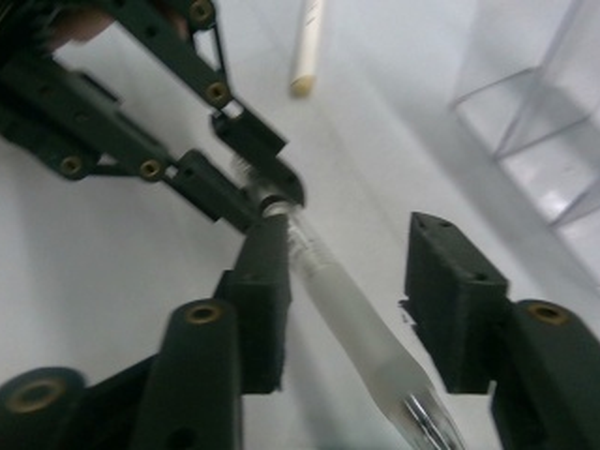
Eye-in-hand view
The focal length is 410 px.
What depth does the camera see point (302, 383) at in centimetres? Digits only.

16.4

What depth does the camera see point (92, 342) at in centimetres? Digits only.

18.2

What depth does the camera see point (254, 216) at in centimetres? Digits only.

14.0

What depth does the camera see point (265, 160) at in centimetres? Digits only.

13.6

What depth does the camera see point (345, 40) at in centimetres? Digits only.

24.5

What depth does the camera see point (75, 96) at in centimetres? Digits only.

11.6

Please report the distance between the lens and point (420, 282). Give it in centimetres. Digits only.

9.2

